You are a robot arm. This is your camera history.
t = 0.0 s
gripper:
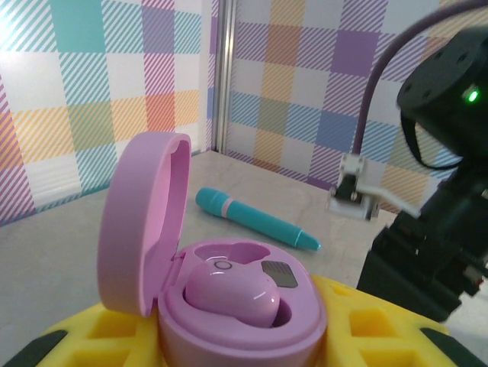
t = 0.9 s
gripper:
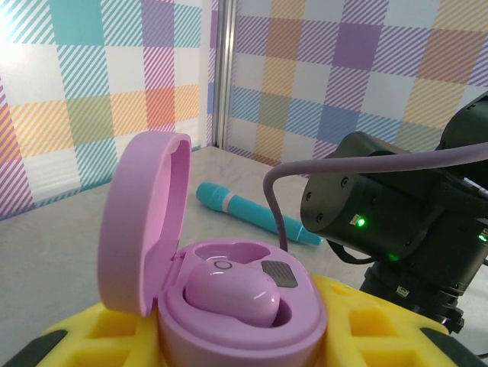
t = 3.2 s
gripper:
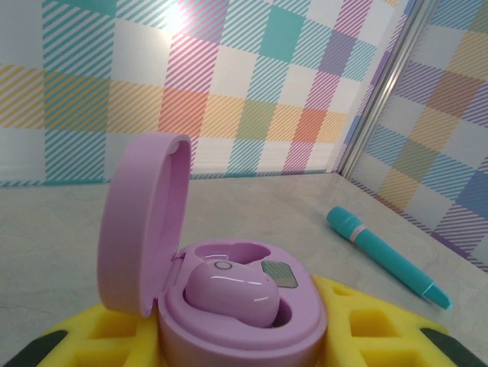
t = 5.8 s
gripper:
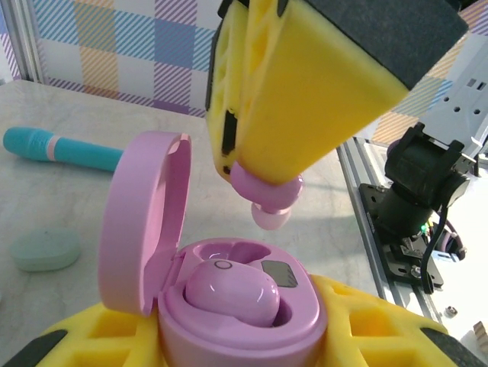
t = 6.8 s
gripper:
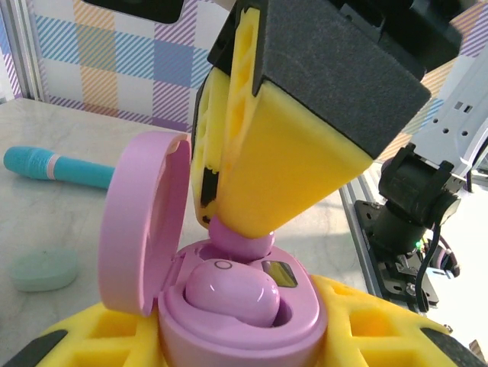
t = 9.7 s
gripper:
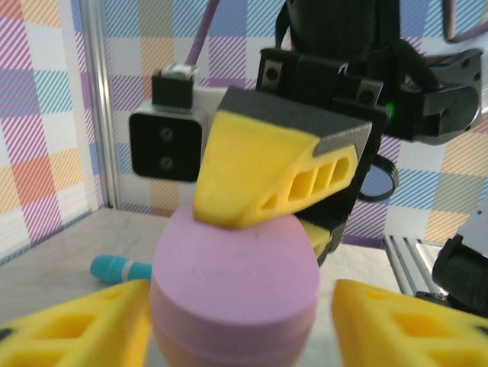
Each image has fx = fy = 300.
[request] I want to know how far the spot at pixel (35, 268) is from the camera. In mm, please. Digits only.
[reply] 541
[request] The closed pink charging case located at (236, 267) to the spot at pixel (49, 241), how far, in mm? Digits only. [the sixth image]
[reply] 701
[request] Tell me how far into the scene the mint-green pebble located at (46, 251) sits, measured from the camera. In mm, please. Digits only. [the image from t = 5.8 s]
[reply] 288
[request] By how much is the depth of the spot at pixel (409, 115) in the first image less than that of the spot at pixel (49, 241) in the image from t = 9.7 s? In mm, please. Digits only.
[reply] 431
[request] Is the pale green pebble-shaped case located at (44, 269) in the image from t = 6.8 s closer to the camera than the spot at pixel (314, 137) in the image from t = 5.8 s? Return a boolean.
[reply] false
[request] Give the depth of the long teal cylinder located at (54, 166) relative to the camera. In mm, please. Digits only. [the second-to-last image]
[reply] 419
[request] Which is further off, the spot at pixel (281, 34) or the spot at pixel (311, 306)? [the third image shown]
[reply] spot at pixel (281, 34)
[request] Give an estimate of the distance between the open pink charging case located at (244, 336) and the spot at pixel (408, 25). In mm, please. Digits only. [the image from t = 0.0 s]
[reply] 703
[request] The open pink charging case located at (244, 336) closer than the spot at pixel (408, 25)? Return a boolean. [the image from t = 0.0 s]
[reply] true
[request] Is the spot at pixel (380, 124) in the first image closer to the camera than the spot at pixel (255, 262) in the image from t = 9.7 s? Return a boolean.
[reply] false
